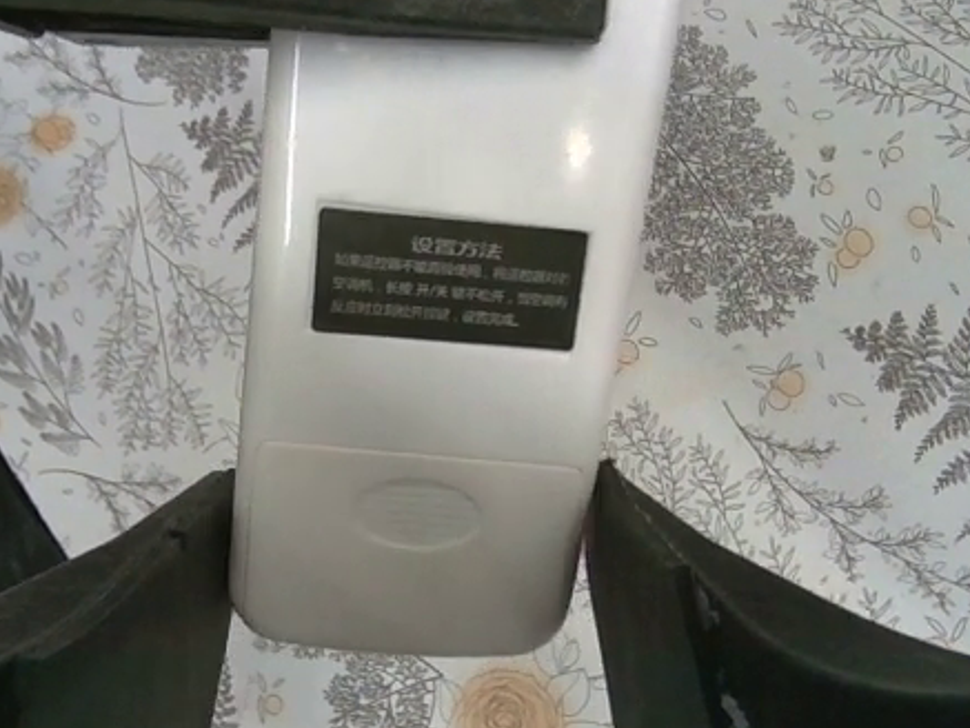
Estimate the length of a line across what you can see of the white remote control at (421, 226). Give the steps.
Physical size ≈ 5.2 cm
Endpoints: (260, 198), (636, 264)
Size in the image = √((636 - 260)² + (264 - 198)²) = 382 px
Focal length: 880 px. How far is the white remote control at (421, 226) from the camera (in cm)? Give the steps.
Depth = focal length · physical size / size in the image = 880 · 5.2 / 382 = 12.0 cm
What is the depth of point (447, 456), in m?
0.12
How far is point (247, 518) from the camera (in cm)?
12.8
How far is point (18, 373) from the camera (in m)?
0.38
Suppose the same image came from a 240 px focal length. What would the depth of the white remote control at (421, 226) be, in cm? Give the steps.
Depth = focal length · physical size / size in the image = 240 · 5.2 / 382 = 3.3 cm
